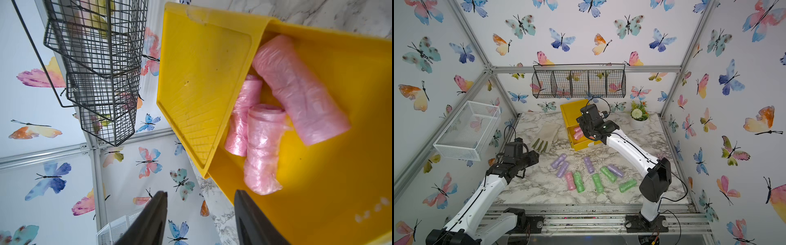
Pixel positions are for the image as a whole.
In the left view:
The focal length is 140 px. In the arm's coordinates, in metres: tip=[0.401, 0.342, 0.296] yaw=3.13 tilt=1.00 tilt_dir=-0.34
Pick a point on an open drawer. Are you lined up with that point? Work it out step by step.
Open drawer: pixel (350, 169)
Spot straight below the gripper: (290, 154)
Offset right in the image: about 0.051 m
Offset up in the image: about 0.003 m
Image right, in the arm's axes = (cos(yaw), sin(yaw)) = (cos(3.13), sin(3.13)) = (-1.000, 0.012)
Image up, in the arm's axes = (-sin(yaw), cos(yaw)) = (-0.012, -1.000)
Move = offset right * image right + offset up * image up = 0.051 * (-1.000, 0.012) + 0.003 * (-0.012, -1.000) = (-0.051, -0.002) m
Goal = tip + move = (0.401, 0.342) + (-0.051, -0.002) = (0.350, 0.340) m
Distance to move = sqrt((-0.051)^2 + (-0.002)^2) = 0.051 m
Lined up (within 0.02 m)? 0.051 >= 0.02, so no
